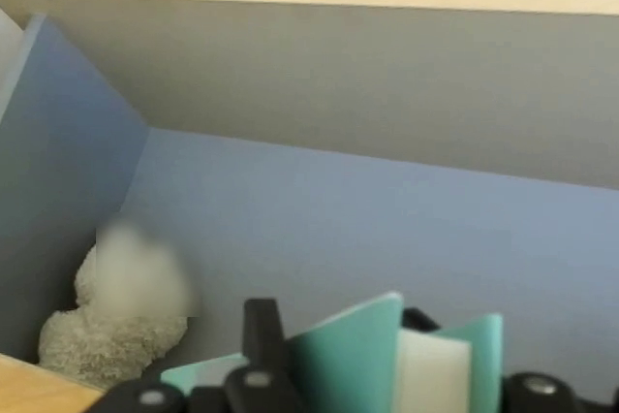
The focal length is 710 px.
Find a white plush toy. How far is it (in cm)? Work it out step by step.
Position in the image: (105, 338)
Edges: (76, 288), (172, 347)
Size in the image = √((172 − 76)² + (347 − 288)²) = 113 px
True size ≈ 8.1 cm
Distance = focal length × true size ÷ size in the image = 710 × 8.1 ÷ 113 = 50.9 cm
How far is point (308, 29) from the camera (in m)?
0.394
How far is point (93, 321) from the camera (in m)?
0.489
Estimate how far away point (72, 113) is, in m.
0.523
